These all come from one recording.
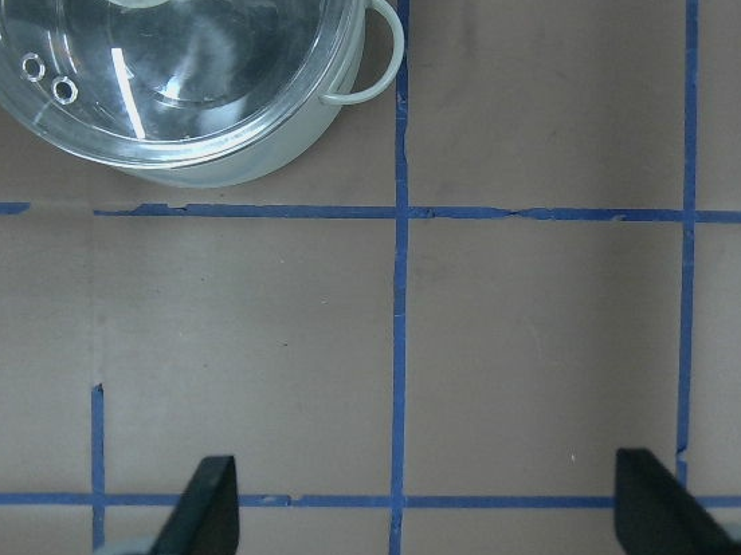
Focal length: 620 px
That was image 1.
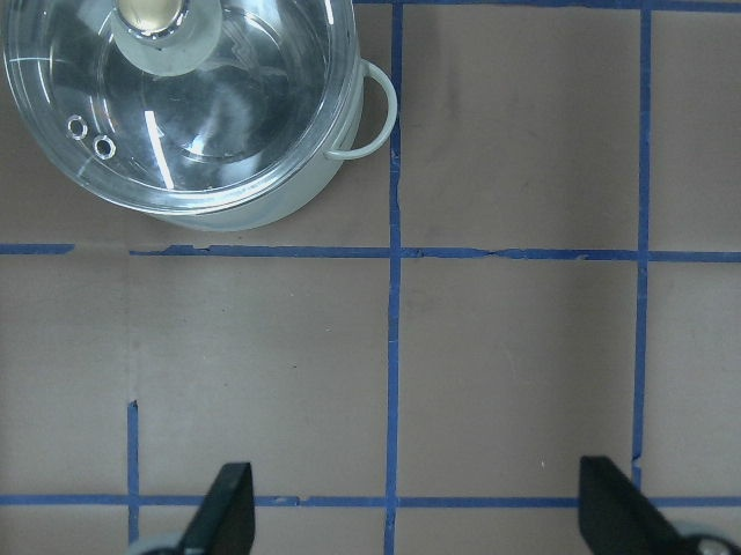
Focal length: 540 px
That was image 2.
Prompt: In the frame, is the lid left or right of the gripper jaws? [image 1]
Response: Left.

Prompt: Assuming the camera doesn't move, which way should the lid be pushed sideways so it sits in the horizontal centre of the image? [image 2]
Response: Right.

